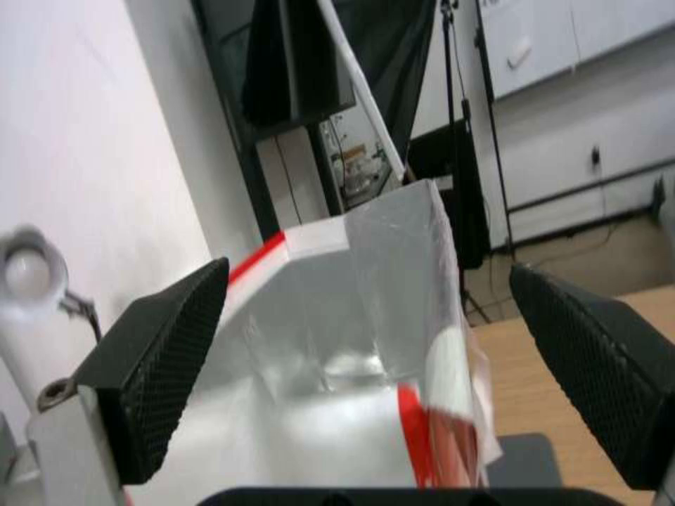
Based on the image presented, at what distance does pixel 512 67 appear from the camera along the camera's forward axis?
1996 mm

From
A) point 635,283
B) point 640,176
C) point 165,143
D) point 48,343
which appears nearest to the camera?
point 165,143

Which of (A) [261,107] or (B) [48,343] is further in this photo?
(B) [48,343]

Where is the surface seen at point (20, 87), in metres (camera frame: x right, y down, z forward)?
(-0.747, -0.298, 0.790)

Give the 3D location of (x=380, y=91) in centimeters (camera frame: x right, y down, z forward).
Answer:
(13.2, -38.8, 106.7)

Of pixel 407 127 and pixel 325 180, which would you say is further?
pixel 325 180

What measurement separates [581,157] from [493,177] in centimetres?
59.4

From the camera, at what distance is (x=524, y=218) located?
2.541 m

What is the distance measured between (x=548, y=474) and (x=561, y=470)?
15mm

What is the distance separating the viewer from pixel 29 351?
1.064 metres

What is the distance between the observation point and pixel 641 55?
2.108m

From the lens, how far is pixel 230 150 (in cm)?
89.4

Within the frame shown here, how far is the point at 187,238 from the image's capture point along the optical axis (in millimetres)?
787

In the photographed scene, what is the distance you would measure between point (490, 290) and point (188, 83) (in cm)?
204.4

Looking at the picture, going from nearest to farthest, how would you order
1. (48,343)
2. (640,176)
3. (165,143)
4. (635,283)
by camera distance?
(165,143) < (48,343) < (635,283) < (640,176)

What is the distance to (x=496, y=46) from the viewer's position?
199.1 cm

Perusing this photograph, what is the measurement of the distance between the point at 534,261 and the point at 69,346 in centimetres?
259.6

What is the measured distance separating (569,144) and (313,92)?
2.172 m

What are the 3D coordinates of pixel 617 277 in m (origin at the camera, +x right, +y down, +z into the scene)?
(1.614, 0.093, 1.935)

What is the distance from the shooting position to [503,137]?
2.436 meters

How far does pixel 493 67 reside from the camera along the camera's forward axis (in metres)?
2.021

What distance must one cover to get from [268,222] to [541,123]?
2.270m

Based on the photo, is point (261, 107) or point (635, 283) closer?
point (261, 107)
